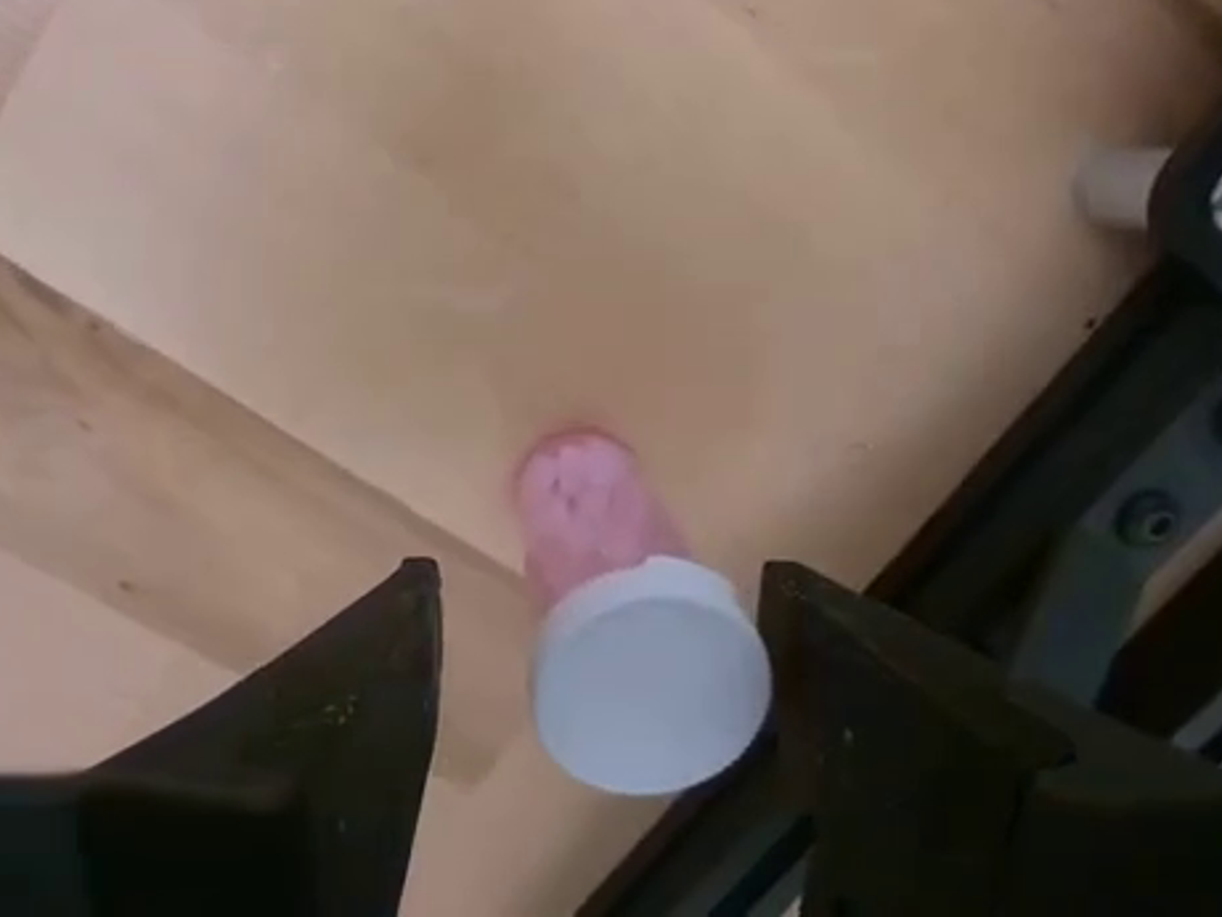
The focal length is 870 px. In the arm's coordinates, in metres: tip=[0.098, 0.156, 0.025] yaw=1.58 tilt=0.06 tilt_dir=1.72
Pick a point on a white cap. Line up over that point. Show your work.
White cap: pixel (645, 677)
Going straight down, the gripper lands at: (616, 588)
Offset right in the image ≈ 0.000 m
Offset up in the image ≈ 0.001 m
Image right, in the arm's axes = (cos(yaw), sin(yaw)) = (cos(1.58), sin(1.58)) = (-0.009, 1.000)
Image up, in the arm's axes = (-sin(yaw), cos(yaw)) = (-1.000, -0.009)
Move = offset right × image right + offset up × image up = 0.000 × (-0.009, 1.000) + 0.001 × (-1.000, -0.009) = (-0.001, 0.000) m
New position = tip + move = (0.098, 0.156) + (-0.001, 0.000) = (0.097, 0.156) m
Distance to move = √((-0.001)² + 0.000²) = 0.001 m
Already lined up (within 0.02 m)? 0.001 < 0.02, so yes
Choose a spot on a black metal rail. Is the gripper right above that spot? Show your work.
Black metal rail: pixel (1175, 496)
Going straight down, the gripper lands at: (616, 588)
Offset right in the image ≈ 0.088 m
Offset up in the image ≈ 0.003 m
Image right, in the arm's axes = (cos(yaw), sin(yaw)) = (cos(1.58), sin(1.58)) = (-0.009, 1.000)
Image up, in the arm's axes = (-sin(yaw), cos(yaw)) = (-1.000, -0.009)
Move = offset right × image right + offset up × image up = 0.088 × (-0.009, 1.000) + 0.003 × (-1.000, -0.009) = (-0.004, 0.088) m
New position = tip + move = (0.098, 0.156) + (-0.004, 0.088) = (0.094, 0.244) m
Distance to move = √((-0.004)² + 0.088²) = 0.088 m
Lined up (within 0.02 m)? 0.088 ≥ 0.02, so no
